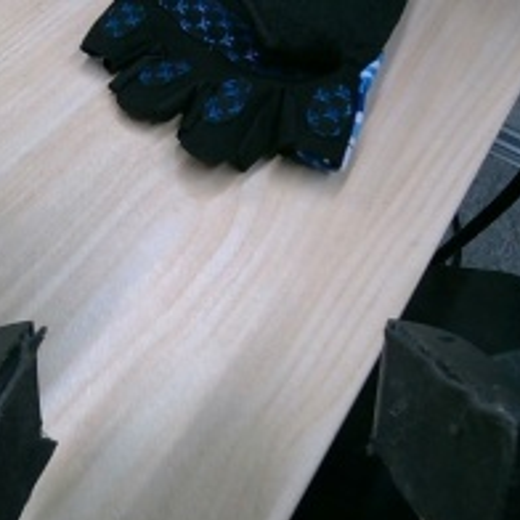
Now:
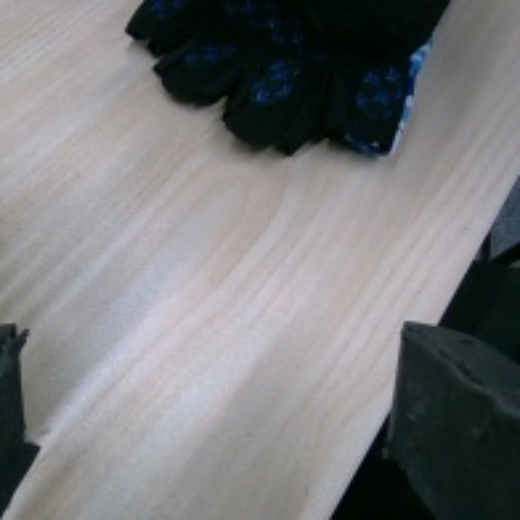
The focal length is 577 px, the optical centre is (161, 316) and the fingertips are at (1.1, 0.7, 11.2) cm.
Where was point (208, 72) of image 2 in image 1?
[162, 90]
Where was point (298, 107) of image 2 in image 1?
[250, 124]
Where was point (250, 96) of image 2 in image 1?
[203, 114]
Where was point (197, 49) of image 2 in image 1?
[152, 66]
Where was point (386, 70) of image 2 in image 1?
[335, 87]
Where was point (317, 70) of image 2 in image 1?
[268, 87]
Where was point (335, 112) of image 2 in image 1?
[286, 129]
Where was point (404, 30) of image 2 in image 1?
[354, 47]
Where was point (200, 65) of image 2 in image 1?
[154, 82]
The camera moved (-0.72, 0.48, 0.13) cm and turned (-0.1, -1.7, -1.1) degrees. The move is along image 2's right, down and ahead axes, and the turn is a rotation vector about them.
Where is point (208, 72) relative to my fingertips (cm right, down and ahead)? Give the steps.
In image 1: (162, 90)
Lens distortion: small
With the camera's turn undone = (162, 90) rotated by (0.1, 1.7, 1.1) degrees = (183, 89)
Shift in x = 183 - 208 = -25 px
Pixels from centre = 183 - 161 = 22 px
Depth = (focal length * move right - pixels from centre * move ahead) / shift = (577 * (-0.72) - 22 * 0.13) / (-25) = (-415.44 - 2.86) / (-25) = -418.3 / (-25) = 16.7 cm
Right of the camera = (x - centre x) * depth / focal length = (208 - 161) * 16.7 / 577 = 1.4 cm
Down from the camera = (y - centre y) * depth / focal length = (72 - 316) * 16.7 / 577 = -7.1 cm
From the fingertips = (right, down, depth) - fingertips = (1.4, -7.1, 16.7) - (1.1, 0.7, 11.2) = (0.3, -7.8, 5.5) cm
Between the fingers? no
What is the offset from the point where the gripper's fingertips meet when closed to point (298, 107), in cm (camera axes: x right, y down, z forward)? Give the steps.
In image 1: (250, 124)
Lens distortion: small
With the camera's turn undone = (250, 124) rotated by (0.1, 1.7, 1.1) degrees = (271, 124)
Shift in x = 271 - 298 = -27 px
Pixels from centre = 271 - 161 = 110 px
Depth = (focal length * move right - pixels from centre * move ahead) / shift = (577 * (-0.72) - 110 * 0.13) / (-27) = (-415.44 - 14.3) / (-27) = -429.74 / (-27) = 15.9 cm
Right of the camera = (x - centre x) * depth / focal length = (298 - 161) * 15.9 / 577 = 3.8 cm
Down from the camera = (y - centre y) * depth / focal length = (107 - 316) * 15.9 / 577 = -5.8 cm
From the fingertips = (right, down, depth) - fingertips = (3.8, -5.8, 15.9) - (1.1, 0.7, 11.2) = (2.7, -6.5, 4.7) cm
Between the fingers? no
